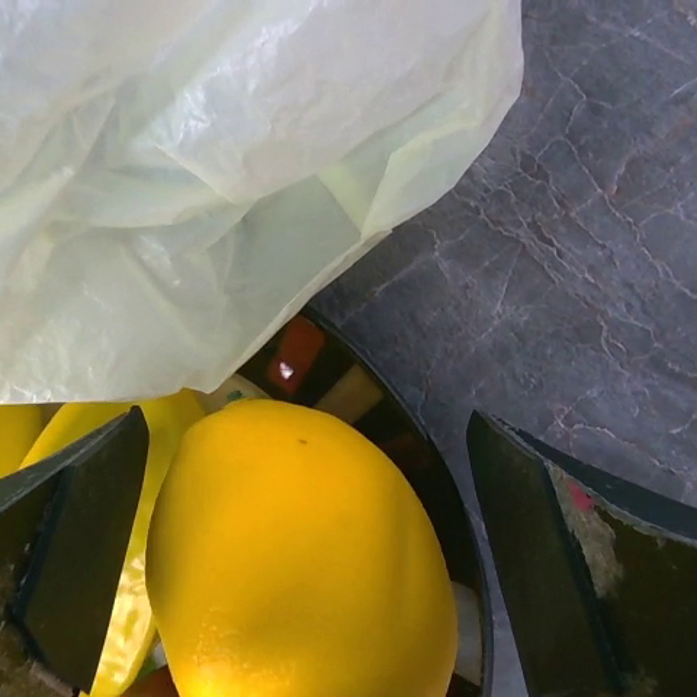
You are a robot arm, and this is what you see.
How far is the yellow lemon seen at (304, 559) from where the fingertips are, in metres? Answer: 0.044 m
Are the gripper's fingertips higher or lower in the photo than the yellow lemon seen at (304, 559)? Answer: higher
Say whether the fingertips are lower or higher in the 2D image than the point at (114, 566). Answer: higher
